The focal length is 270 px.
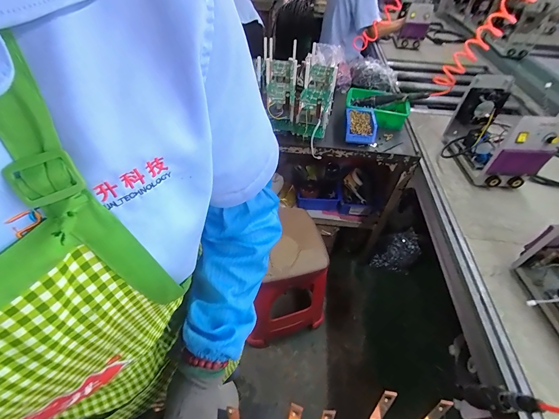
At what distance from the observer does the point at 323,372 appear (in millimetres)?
1081

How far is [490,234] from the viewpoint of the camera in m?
0.778

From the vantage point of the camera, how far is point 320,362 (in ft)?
3.657

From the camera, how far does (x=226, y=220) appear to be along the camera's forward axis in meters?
0.311

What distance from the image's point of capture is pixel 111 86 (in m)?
0.140

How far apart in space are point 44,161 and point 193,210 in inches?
3.80

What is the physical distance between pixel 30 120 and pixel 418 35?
2.118 m

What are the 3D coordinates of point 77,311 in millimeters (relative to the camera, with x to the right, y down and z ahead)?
(-125, 63, 169)

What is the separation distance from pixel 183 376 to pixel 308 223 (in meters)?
0.752

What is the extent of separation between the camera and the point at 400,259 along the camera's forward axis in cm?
141.9

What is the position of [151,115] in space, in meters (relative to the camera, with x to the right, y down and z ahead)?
(-0.072, -0.053, 0.155)

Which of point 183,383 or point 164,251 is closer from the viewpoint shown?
point 164,251

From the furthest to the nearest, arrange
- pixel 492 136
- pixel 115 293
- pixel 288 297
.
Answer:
pixel 288 297 > pixel 492 136 > pixel 115 293

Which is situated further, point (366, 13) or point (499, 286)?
point (366, 13)

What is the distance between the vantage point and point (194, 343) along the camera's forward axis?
32.0 cm

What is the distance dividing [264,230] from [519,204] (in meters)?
0.924

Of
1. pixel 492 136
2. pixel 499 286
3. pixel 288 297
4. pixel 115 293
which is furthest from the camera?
pixel 288 297

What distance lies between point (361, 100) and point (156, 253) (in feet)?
3.795

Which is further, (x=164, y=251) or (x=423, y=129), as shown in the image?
(x=423, y=129)

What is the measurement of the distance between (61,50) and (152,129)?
0.161 ft

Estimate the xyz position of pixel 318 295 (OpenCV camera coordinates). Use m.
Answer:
(0.158, 0.344, 1.098)

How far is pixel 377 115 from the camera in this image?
3.522 feet

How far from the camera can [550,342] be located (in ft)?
1.867
